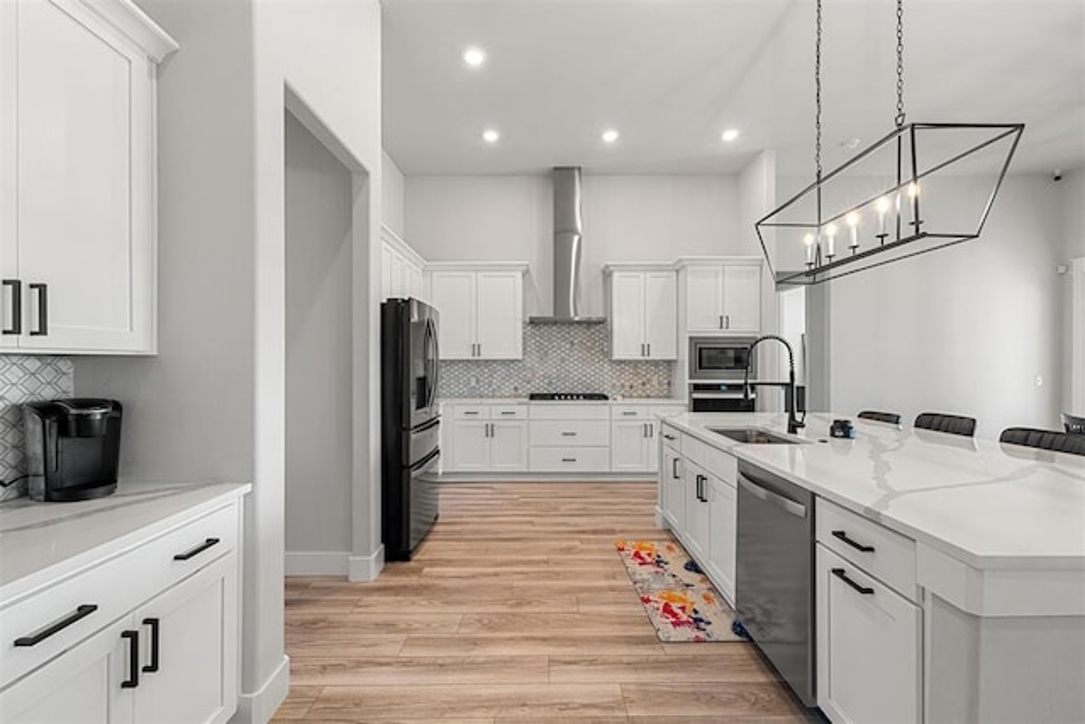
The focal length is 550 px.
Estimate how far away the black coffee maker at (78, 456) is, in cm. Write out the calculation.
Endpoints: (72, 397), (72, 501)
Physical span ≈ 28.5 cm
Span in the image = 501 - 397 = 104 px
Depth = focal length * physical span / span in the image = 550 * 28.5 / 104 = 150.7 cm
